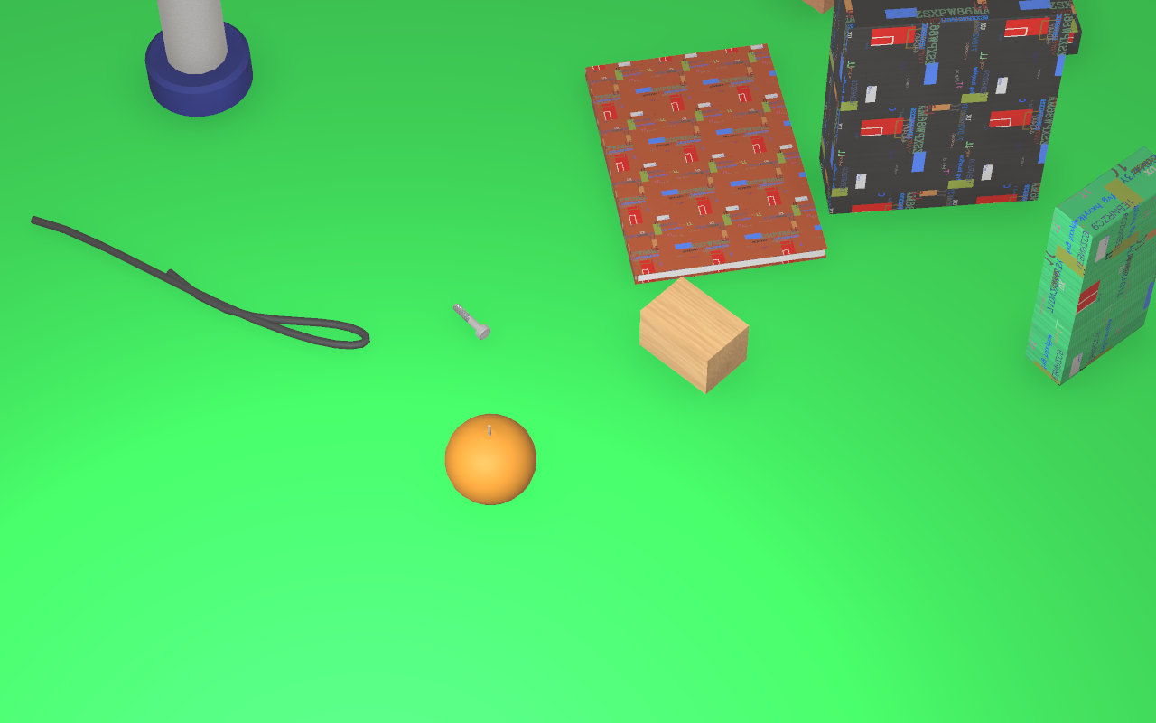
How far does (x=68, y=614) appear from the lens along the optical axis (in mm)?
2008

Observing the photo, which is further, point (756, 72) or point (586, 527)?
point (756, 72)

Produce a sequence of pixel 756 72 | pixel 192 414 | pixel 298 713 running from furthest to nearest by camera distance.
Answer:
pixel 756 72 → pixel 192 414 → pixel 298 713

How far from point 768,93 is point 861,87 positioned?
187 mm

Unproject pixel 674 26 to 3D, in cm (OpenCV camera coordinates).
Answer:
(8.0, -27.7, 235.3)

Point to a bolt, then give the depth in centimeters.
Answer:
(479, 328), 214.8 centimeters

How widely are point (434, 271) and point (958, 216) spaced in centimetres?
41.3

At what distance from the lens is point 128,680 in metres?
1.975

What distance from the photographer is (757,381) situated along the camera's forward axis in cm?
213.1

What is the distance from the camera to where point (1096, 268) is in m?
2.029

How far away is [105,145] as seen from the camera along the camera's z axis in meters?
2.275

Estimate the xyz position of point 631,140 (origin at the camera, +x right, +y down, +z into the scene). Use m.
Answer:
(0.043, -0.176, 2.261)

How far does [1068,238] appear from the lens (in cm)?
201.2

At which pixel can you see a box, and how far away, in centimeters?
(940,101), 213.4 centimeters

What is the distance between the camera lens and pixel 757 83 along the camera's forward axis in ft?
7.540

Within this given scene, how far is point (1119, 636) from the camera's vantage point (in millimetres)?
1995

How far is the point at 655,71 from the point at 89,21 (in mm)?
473

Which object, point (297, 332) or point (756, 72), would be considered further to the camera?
point (756, 72)

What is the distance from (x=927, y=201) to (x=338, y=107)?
1.575 feet
